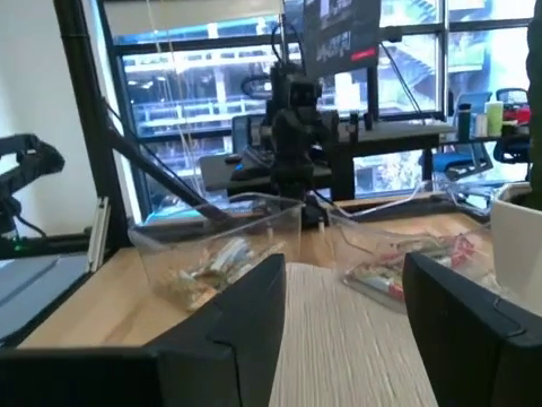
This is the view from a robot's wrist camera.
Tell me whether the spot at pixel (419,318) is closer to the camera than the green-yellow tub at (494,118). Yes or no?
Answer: Yes.
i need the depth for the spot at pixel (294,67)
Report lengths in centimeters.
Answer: About 61.6 cm.
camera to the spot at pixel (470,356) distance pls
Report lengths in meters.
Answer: About 0.064 m.
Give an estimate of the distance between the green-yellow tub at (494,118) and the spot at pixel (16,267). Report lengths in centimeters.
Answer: About 253.0 cm.
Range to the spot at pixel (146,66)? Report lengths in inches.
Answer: About 143.3 in.
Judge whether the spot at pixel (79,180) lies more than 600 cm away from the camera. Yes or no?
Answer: No.
